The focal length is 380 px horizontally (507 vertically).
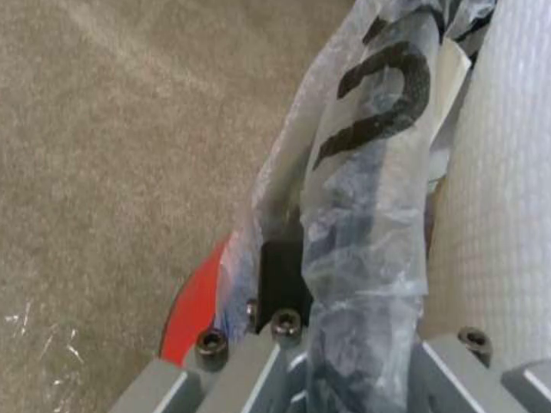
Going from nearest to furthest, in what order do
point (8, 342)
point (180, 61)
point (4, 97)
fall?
point (8, 342) → point (4, 97) → point (180, 61)

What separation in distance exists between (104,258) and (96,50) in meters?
0.24

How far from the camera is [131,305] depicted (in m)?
0.40

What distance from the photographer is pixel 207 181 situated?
498 mm

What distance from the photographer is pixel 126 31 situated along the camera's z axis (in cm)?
55.7

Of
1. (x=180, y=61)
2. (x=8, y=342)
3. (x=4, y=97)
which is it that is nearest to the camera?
(x=8, y=342)

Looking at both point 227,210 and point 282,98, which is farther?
point 282,98

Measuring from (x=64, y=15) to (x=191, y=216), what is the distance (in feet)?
0.95

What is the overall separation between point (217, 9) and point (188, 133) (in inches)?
8.40

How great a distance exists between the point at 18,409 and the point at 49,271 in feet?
0.34

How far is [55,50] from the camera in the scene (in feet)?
1.65

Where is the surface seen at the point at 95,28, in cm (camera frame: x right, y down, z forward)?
(-25.5, -19.0, 54.2)

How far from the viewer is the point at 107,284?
0.40 metres

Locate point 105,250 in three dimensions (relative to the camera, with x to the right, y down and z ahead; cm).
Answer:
(-18.9, 3.7, 41.7)

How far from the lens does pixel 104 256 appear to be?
0.41m

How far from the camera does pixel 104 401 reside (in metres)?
0.36

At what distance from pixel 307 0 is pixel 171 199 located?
0.44 m

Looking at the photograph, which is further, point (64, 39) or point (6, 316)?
point (64, 39)

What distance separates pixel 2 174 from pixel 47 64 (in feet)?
0.44

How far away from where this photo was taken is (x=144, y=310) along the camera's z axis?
1.326 feet

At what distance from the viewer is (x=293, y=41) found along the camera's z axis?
67.4 centimetres

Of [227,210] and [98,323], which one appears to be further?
[227,210]

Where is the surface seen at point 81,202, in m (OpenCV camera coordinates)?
(-0.223, -0.003, 0.431)
